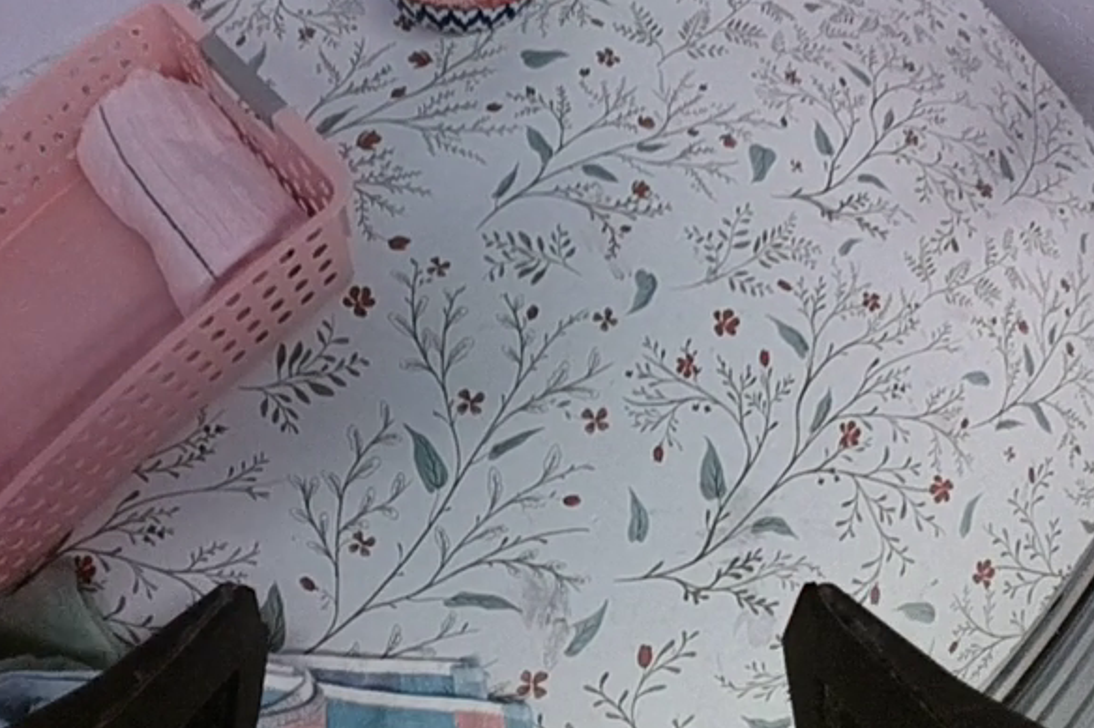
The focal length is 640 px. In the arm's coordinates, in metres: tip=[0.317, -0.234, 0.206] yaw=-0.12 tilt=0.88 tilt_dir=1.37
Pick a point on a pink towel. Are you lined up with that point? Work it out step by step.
Pink towel: at (184, 193)
Going straight down, the gripper lands at: (482, 595)
Error right in the image ≈ -0.150 m
Error up in the image ≈ 0.168 m
Image right, in the arm's axes = (cos(yaw), sin(yaw)) = (cos(-0.12), sin(-0.12)) = (0.993, -0.120)
Image up, in the arm's axes = (-sin(yaw), cos(yaw)) = (0.120, 0.993)
Move = error right × image right + error up × image up = -0.150 × (0.993, -0.120) + 0.168 × (0.120, 0.993) = (-0.129, 0.185) m
Goal = tip + move = (0.317, -0.234) + (-0.129, 0.185) = (0.188, -0.049) m
Distance to move = √((-0.129)² + 0.185²) = 0.226 m
Lined up (within 0.02 m)? 0.226 ≥ 0.02, so no
